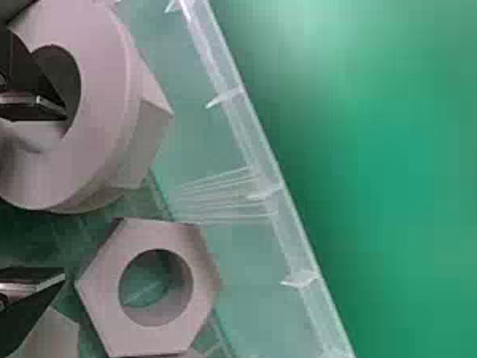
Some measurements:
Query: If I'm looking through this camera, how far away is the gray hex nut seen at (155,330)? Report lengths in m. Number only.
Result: 0.22
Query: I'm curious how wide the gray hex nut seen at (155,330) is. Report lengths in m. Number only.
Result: 0.08
